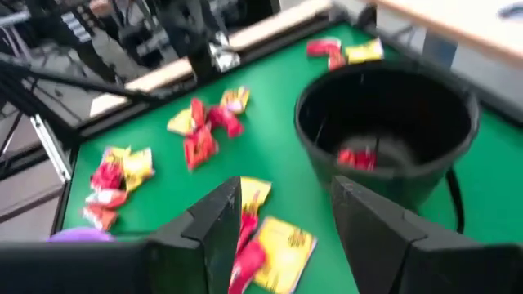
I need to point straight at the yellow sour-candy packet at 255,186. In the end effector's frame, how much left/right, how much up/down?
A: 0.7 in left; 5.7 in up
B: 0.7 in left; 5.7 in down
B: 0.7 in left; 5.7 in down
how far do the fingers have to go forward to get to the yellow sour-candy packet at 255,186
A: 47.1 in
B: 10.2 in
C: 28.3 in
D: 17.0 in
B: 10.2 in
